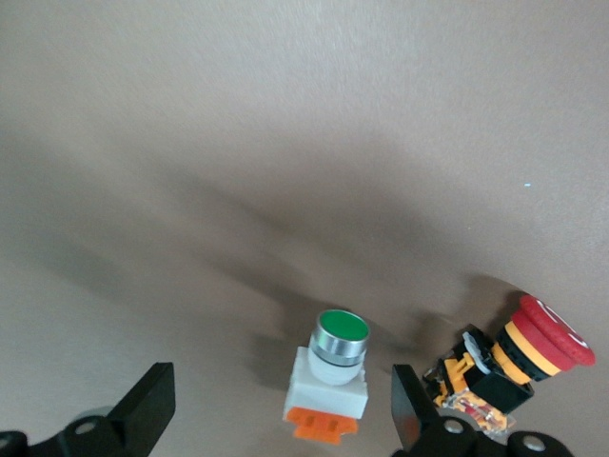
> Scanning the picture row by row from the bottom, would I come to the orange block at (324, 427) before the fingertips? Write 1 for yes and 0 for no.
1.
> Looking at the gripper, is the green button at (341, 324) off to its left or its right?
Right, I think.
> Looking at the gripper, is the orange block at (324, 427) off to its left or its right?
Right, I think.
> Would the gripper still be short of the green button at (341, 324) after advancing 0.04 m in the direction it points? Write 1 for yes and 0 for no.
0
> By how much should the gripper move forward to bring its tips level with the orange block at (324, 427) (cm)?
Approx. 2.1 cm.
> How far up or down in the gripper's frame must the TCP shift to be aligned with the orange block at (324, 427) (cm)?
Go 4.0 cm down.
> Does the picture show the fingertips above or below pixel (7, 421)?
In the picture, the fingertips are above pixel (7, 421).
